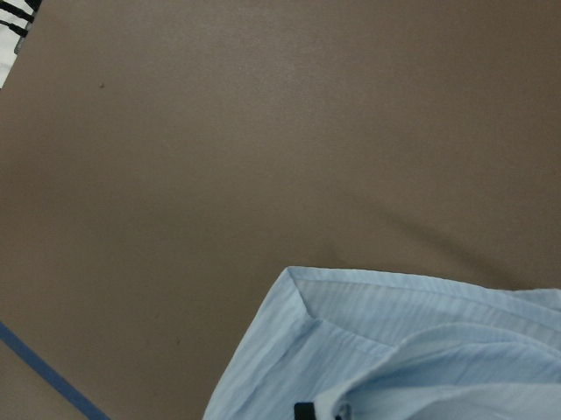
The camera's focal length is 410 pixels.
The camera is 22.6 centimetres above the table.
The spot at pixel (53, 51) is 0.0 centimetres above the table.
